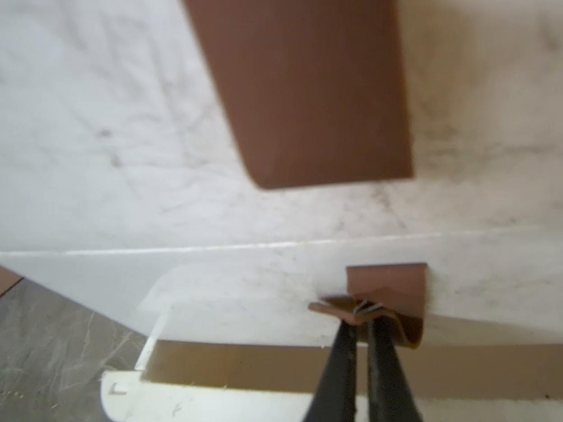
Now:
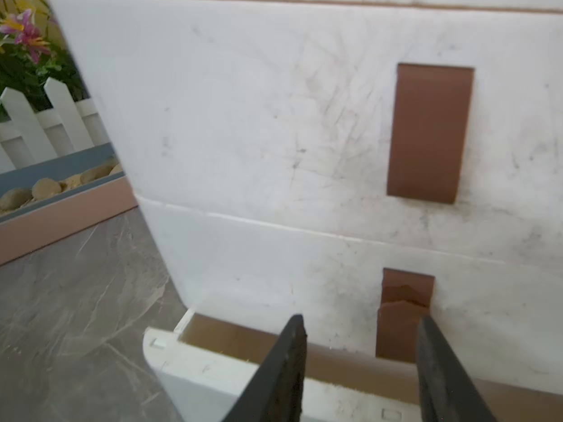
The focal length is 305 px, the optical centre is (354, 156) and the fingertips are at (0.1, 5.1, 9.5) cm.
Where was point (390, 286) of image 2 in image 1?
[360, 291]
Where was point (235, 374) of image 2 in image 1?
[214, 409]
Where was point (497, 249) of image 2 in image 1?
[523, 212]
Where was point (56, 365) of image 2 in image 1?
[60, 401]
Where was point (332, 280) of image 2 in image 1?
[284, 290]
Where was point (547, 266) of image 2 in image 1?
out of view
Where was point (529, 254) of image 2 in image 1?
out of view
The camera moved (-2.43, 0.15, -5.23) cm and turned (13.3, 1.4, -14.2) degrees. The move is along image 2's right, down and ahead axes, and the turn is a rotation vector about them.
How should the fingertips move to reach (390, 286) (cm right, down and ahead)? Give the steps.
Same point in image 1: (360, 291)
Lens distortion: small
With the camera's turn undone = (360, 291) rotated by (-13.3, -1.4, 14.2) degrees = (305, 383)
Disparity in y = 383 - 286 = 97 px
Pixels from centre = 383 - 156 = 227 px
Depth = (focal length * move down - pixels from centre * move ahead) / disparity = (305 * 0.15 - 227 * (-5.23)) / 97 = (45.75 - (-1187.21)) / 97 = 1232.96 / 97 = 12.7 cm
Right of the camera: about 1.5 cm
Down from the camera: about 5.1 cm
Offset = (right, down, depth) - fingertips = (1.5, 5.1, 12.7) - (0.1, 5.1, 9.5) = (1.4, 0.0, 3.2) cm
Between the fingers? no
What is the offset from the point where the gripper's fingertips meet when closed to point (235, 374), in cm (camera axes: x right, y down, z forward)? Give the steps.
Same point in image 1: (214, 409)
Lens distortion: small
With the camera's turn undone = (214, 409) rotated by (-13.3, -1.4, 14.2) degrees = (83, 504)
Disparity in x = 83 - 235 = -152 px
Pixels from centre = 83 - 354 = -271 px
Depth = (focal length * move right - pixels from centre * move ahead) / disparity = (305 * (-2.43) - (-271) * (-5.23)) / (-152) = (-741.15 - 1417.33) / (-152) = -2158.48 / (-152) = 14.2 cm
Right of the camera: about -5.6 cm
Down from the camera: about 9.5 cm
Offset = (right, down, depth) - fingertips = (-5.6, 9.5, 14.2) - (0.1, 5.1, 9.5) = (-5.7, 4.4, 4.7) cm
Between the fingers? no
